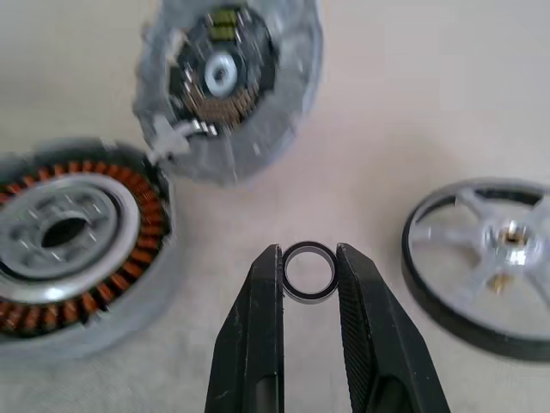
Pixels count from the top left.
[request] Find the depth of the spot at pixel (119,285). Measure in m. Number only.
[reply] 0.125
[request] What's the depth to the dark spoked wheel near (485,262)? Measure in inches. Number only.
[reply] 5.3
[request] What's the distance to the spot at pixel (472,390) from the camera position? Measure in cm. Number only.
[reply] 12.0
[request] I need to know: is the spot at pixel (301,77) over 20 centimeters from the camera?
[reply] no
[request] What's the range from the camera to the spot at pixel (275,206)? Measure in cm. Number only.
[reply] 17.2
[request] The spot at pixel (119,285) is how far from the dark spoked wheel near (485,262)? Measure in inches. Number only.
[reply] 5.6
